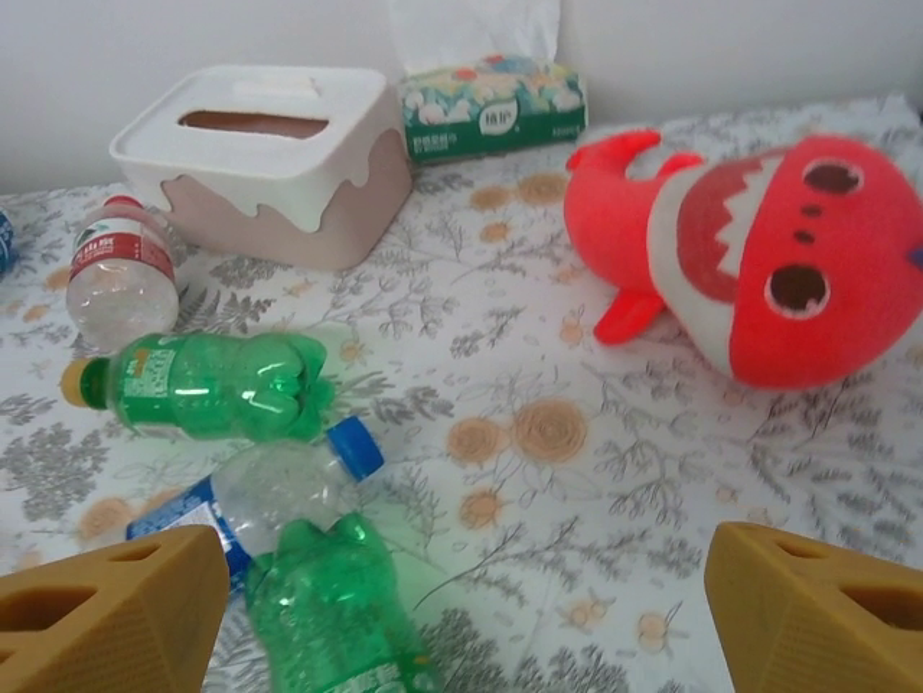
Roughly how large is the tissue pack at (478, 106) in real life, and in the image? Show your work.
True size ≈ 13.7 cm
Edge pixels: (404, 118), (585, 90)
Size in the image = √((585 - 404)² + (118 - 90)²) = 183 px
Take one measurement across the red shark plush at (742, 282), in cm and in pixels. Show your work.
True size ≈ 10.6 cm
Edge pixels: (739, 381), (746, 160)
Size in the image = √((746 - 739)² + (381 - 160)²) = 221 px
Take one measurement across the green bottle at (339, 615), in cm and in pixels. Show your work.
True size ≈ 5.5 cm
Edge pixels: (261, 640), (397, 597)
Size in the image = √((397 - 261)² + (640 - 597)²) = 143 px
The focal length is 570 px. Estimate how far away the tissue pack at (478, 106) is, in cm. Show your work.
Depth = focal length · true size / size in the image = 570 · 13.7 / 183 = 42.7 cm
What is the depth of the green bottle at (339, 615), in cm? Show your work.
Depth = focal length · true size / size in the image = 570 · 5.5 / 143 = 21.9 cm
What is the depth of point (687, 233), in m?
0.271
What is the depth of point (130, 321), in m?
0.354
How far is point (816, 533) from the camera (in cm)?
24.9
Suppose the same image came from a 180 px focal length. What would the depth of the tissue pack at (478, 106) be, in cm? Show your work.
Depth = focal length · true size / size in the image = 180 · 13.7 / 183 = 13.5 cm
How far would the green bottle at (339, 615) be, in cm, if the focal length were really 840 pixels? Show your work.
Depth = focal length · true size / size in the image = 840 · 5.5 / 143 = 32.3 cm
